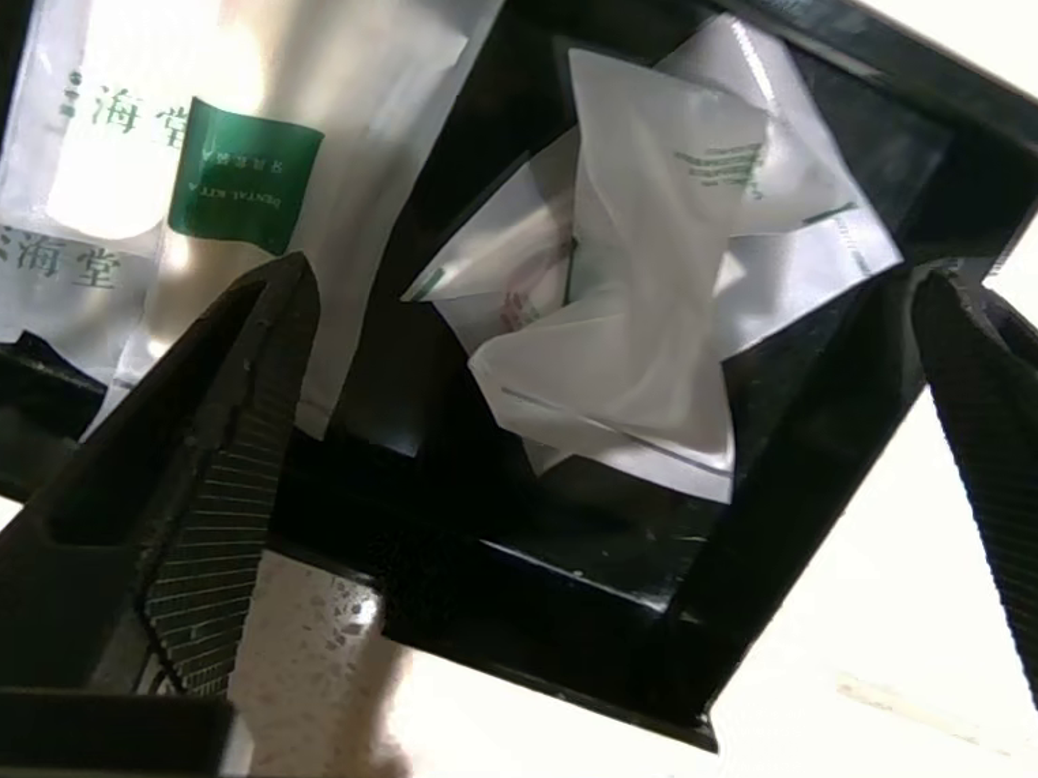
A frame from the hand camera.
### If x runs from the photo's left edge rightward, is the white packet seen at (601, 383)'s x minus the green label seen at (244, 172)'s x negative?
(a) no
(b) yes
(a)

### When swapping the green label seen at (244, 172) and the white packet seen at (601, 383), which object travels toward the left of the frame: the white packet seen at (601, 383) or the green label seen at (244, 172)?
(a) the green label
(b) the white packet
(b)

